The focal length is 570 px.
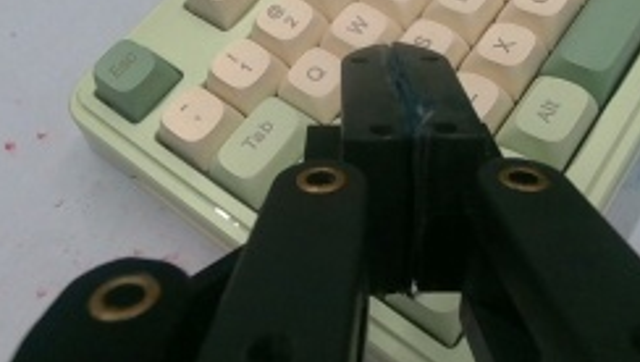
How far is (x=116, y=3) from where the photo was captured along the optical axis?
0.231 m

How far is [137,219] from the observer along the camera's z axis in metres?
0.182

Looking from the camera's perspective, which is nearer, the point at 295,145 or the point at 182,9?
the point at 295,145

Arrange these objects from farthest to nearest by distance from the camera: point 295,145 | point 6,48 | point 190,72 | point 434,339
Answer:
point 6,48 > point 190,72 > point 295,145 > point 434,339

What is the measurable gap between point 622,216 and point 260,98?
0.101 meters

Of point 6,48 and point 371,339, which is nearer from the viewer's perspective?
point 371,339

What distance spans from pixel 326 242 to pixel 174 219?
12.3 centimetres

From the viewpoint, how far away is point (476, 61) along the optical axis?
143 mm

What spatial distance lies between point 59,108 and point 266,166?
0.357ft

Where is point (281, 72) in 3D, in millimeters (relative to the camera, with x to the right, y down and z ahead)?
(-10, -30, 157)

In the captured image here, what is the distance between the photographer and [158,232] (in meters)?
0.178

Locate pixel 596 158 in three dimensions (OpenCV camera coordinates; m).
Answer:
(0.066, -0.005, 0.132)

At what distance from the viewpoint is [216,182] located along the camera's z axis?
150 mm

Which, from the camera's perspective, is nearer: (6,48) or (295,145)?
(295,145)

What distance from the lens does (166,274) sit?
6.5cm

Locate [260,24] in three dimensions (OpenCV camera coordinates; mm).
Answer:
(-16, -44, 158)

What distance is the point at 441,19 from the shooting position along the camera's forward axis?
0.498 ft

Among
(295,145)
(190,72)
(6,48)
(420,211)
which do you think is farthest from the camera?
(6,48)

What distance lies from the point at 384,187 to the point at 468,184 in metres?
0.012

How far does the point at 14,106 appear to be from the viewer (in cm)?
21.7

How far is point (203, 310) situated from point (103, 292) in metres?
0.011

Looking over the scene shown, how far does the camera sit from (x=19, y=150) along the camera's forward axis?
0.677 feet

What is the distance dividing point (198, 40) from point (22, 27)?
0.111 metres
